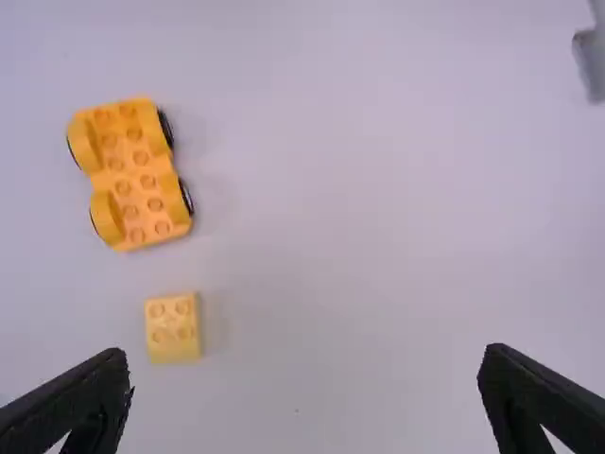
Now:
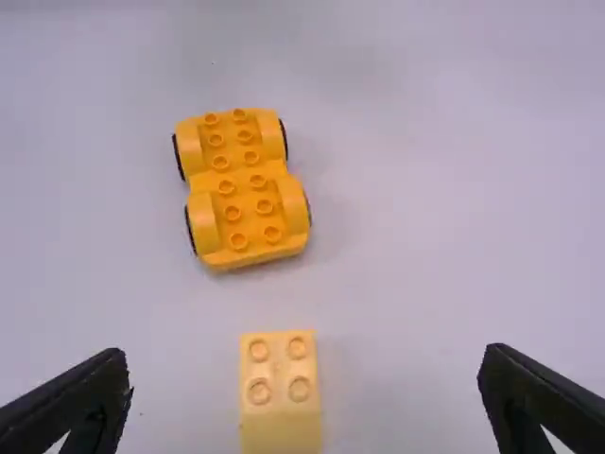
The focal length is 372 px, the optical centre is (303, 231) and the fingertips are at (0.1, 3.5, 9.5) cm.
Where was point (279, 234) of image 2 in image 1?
[167, 226]
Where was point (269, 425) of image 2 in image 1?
[166, 351]
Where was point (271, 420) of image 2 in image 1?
[167, 349]
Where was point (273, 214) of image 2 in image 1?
[161, 210]
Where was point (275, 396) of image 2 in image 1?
[169, 336]
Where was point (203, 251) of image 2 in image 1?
[109, 242]
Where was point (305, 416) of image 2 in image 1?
[188, 346]
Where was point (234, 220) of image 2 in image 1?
[131, 216]
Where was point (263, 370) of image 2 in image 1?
[160, 322]
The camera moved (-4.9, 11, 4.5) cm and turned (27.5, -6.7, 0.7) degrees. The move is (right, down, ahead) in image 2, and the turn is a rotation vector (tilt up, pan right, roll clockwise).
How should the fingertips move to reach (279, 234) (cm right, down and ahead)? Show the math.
Match in image 1: (167, 226)
Lens distortion: small
Without the rotation = (167, 226) rotated by (-27.5, 6.7, -0.7) degrees = (204, 417)
Shift in y = 417 - 234 = 183 px
Pixels from centre = 417 - 231 = 186 px
Depth = (focal length · move down - pixels from centre · move ahead) / shift = (372 · 11 - 186 · 4.5) / 183 = (4092 - 837) / 183 = 3255 / 183 = 17.8 cm
Right of the camera = (x - centre x) · depth / focal length = (279 - 303) · 17.8 / 372 = -1.1 cm
Down from the camera = (y - centre y) · depth / focal length = (234 - 231) · 17.8 / 372 = 0.1 cm
From the fingertips = (right, down, depth) - fingertips = (-1.1, 0.1, 17.8) - (0.1, 3.5, 9.5) = (-1.2, -3.4, 8.3) cm
If I closed now, would that point be between the fingertips? no
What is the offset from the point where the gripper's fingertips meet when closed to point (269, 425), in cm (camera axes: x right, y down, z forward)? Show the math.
Match in image 1: (166, 351)
Lens distortion: small
Without the rotation = (166, 351) rotated by (-27.5, 6.7, -0.7) degrees = (180, 598)
Shift in y = 598 - 425 = 173 px
Pixels from centre = 598 - 231 = 367 px
Depth = (focal length · move down - pixels from centre · move ahead) / shift = (372 · 11 - 367 · 4.5) / 173 = (4092 - 1651.5) / 173 = 2440.5 / 173 = 14.1 cm
Right of the camera = (x - centre x) · depth / focal length = (269 - 303) · 14.1 / 372 = -1.3 cm
Down from the camera = (y - centre y) · depth / focal length = (425 - 231) · 14.1 / 372 = 7.4 cm
From the fingertips = (right, down, depth) - fingertips = (-1.3, 7.4, 14.1) - (0.1, 3.5, 9.5) = (-1.4, 3.9, 4.6) cm
If I closed now, would that point be between the fingertips? no
